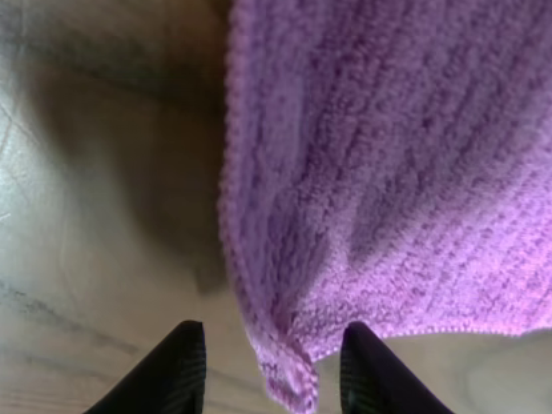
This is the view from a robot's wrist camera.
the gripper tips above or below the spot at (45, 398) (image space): Above.
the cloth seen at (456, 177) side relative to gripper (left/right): Right.
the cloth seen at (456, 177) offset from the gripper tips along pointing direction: 21 millimeters.
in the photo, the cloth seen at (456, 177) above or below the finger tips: Above.
